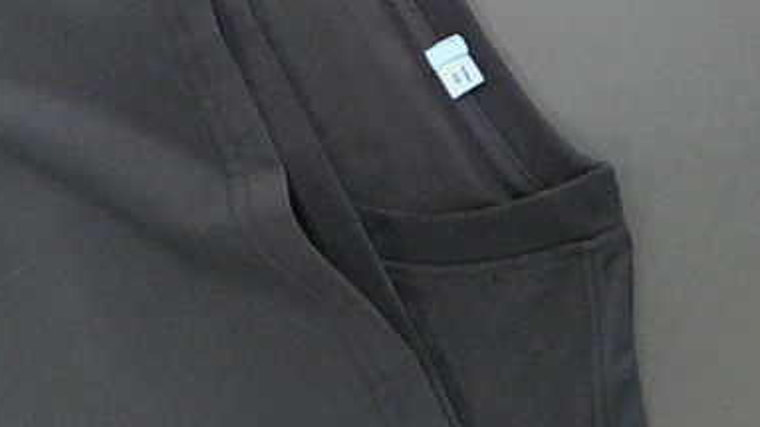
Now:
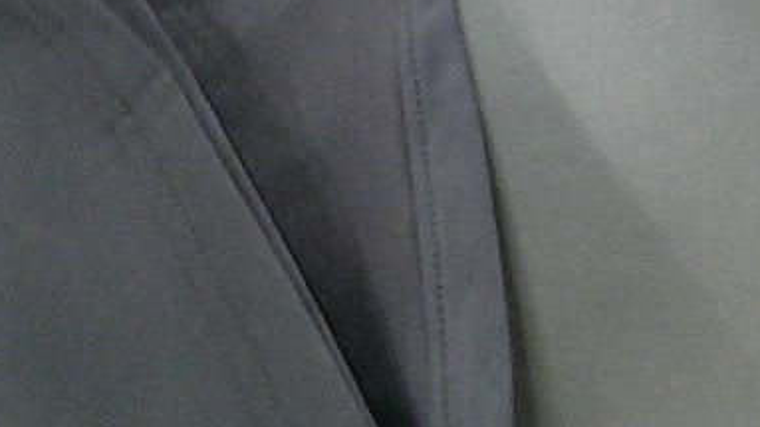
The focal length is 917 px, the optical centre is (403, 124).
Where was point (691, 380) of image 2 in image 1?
out of view
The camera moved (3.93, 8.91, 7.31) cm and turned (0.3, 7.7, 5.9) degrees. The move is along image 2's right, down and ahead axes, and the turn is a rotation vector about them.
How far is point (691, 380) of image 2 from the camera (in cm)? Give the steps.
Match in image 1: out of view, so can't triangulate
Depth by eye ≈ 19.0 cm
